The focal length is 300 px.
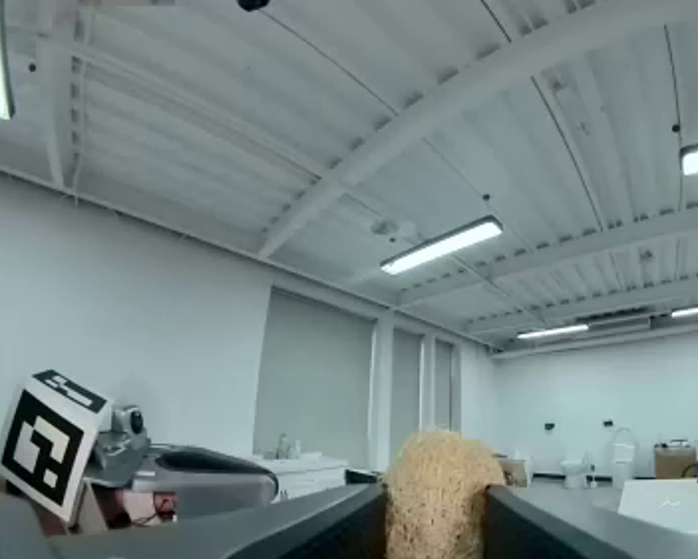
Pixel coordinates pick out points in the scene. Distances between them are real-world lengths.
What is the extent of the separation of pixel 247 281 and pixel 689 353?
6031 millimetres

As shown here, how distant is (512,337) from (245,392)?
168.94 inches

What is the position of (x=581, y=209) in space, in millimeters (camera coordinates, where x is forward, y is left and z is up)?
(1962, -1823, 657)

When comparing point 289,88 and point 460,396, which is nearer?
point 289,88

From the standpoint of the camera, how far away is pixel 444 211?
240.8cm

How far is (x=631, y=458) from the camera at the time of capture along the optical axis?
2550 mm

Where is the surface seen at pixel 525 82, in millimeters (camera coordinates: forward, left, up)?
(1283, -831, 1081)

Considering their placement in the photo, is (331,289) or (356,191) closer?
(356,191)

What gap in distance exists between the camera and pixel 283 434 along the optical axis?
2.805 meters

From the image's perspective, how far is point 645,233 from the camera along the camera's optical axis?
68.81 inches

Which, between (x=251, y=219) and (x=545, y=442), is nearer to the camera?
(x=251, y=219)

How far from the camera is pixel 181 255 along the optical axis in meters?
2.841

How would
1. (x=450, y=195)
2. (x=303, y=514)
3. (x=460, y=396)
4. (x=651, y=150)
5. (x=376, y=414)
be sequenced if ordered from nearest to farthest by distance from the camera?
(x=303, y=514) < (x=651, y=150) < (x=450, y=195) < (x=376, y=414) < (x=460, y=396)

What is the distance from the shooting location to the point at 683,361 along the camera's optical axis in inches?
98.86

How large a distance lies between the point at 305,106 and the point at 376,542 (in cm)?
201.6

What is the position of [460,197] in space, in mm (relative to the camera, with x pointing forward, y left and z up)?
(2214, -828, 658)

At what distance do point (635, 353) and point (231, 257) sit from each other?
5.754 meters

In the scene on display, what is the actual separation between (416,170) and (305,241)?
4.736 feet

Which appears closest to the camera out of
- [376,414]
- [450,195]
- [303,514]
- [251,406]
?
[303,514]

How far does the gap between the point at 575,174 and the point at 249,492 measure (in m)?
2.389

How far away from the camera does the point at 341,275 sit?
3.615 meters

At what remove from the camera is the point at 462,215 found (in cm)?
240.0

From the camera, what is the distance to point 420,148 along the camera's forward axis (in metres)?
1.873
